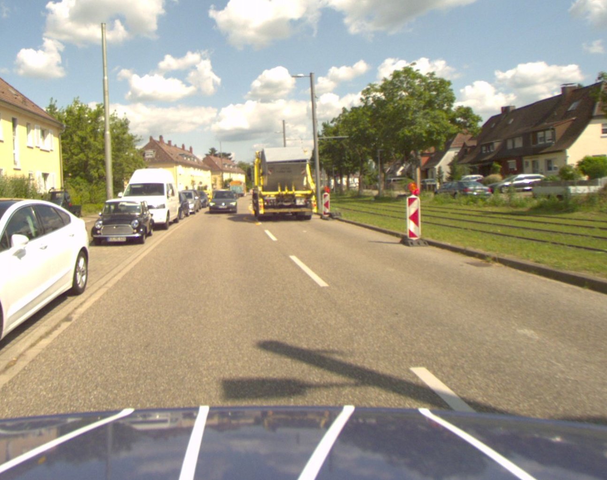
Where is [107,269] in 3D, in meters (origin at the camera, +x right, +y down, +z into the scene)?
(-4.22, 0.66, 8.56)

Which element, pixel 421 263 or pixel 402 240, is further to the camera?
pixel 402 240

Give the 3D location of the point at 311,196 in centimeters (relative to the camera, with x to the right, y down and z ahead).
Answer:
(10, -186, 1825)

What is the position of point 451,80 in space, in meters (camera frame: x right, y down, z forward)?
(11.13, -12.77, 36.36)

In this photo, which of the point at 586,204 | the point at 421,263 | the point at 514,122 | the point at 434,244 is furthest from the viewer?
the point at 514,122

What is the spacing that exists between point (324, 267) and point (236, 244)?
163 inches

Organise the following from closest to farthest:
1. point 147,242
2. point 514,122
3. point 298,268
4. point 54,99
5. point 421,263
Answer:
point 298,268 < point 421,263 < point 147,242 < point 54,99 < point 514,122

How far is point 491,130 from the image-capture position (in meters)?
60.4

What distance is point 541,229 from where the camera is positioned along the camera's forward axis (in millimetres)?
15383

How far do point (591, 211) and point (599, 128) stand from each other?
28.0m

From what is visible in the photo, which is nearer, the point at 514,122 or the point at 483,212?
the point at 483,212

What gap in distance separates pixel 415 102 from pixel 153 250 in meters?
29.0

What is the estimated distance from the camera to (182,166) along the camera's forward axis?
68474 mm

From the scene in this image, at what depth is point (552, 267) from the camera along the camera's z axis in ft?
27.9

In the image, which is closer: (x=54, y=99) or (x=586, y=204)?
(x=586, y=204)

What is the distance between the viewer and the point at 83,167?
32364mm

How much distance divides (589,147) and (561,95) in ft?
34.0

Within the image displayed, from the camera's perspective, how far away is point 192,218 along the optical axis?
23421mm

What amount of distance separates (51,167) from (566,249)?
26263 mm

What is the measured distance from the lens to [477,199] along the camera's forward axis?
2724 cm

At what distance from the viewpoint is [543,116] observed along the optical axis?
50.3m

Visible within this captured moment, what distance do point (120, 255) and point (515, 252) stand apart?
29.6ft

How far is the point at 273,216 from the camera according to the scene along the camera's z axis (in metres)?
18.6
